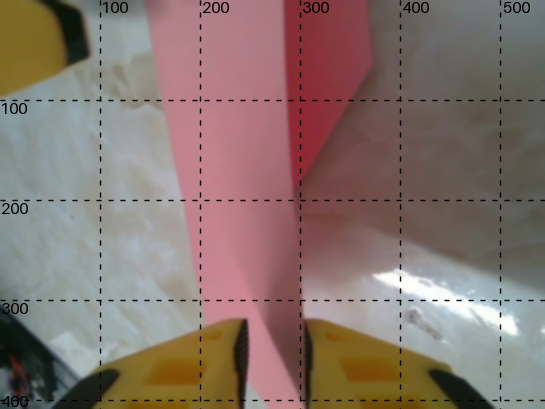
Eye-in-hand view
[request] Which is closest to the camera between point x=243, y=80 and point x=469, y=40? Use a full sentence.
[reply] Weighing point x=243, y=80 against point x=469, y=40 for camera distance, the nearer is point x=469, y=40.
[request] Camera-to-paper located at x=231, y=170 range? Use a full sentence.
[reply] From where the picture was taken, the paper located at x=231, y=170 is about 14.2 cm away.
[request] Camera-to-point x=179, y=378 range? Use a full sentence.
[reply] Point x=179, y=378 sits 6.9 cm from the camera.
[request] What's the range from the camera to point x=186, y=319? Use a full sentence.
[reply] By my estimate, point x=186, y=319 is 19.8 cm from the camera.
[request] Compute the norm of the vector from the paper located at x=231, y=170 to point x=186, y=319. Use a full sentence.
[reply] Measured point to point, the paper located at x=231, y=170 and point x=186, y=319 are 10.5 cm apart.
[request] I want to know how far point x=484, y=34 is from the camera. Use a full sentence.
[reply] Point x=484, y=34 appears at a camera distance of 8.9 cm.
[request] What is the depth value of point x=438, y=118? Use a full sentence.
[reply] From the lens, point x=438, y=118 is about 10.0 cm away.
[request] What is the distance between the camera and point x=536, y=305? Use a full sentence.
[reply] The scene depth at point x=536, y=305 is 10.0 cm.
